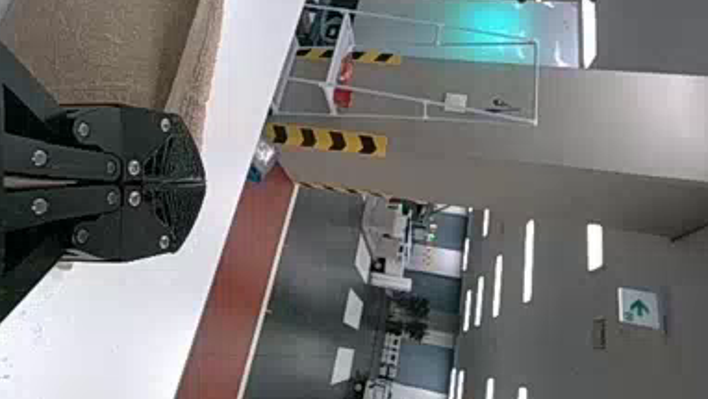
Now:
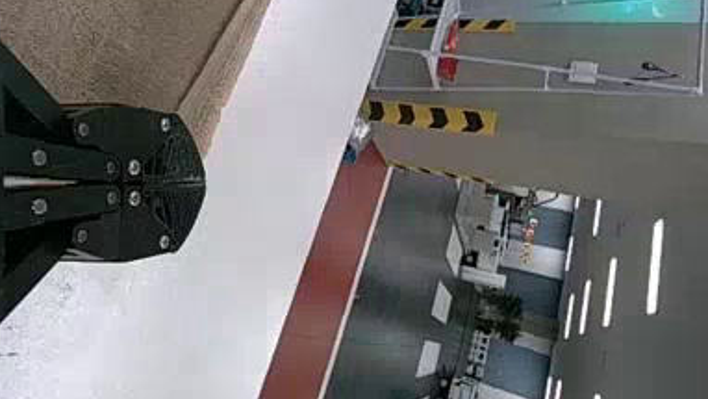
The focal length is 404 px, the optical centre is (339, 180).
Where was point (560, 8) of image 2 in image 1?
[436, 47]
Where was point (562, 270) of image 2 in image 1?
[460, 269]
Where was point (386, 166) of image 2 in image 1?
[292, 184]
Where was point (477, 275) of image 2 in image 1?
[386, 280]
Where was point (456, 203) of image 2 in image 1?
[362, 213]
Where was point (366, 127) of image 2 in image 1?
[270, 150]
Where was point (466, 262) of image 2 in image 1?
[374, 269]
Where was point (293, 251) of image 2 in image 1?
[198, 282]
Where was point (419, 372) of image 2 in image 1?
[334, 379]
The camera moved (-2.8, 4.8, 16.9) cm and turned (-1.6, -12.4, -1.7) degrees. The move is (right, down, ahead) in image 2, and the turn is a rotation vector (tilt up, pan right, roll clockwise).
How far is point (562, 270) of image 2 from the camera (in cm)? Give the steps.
Match in image 1: (460, 269)
Lens distortion: small
With the camera's turn undone = (460, 269) rotated by (1.6, 12.4, 1.7) degrees = (560, 270)
Parallax in x = 560 − 562 = -2 px, too small to triangulate
Estimated depth ≈ 1287.2 cm
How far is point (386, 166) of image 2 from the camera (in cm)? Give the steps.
Match in image 1: (292, 184)
Lens distortion: small
With the camera's turn undone = (292, 184) rotated by (1.6, 12.4, 1.7) degrees = (380, 173)
Parallax in y = 173 − 166 = 7 px, too small to triangulate
Estimated depth ≈ 322.5 cm
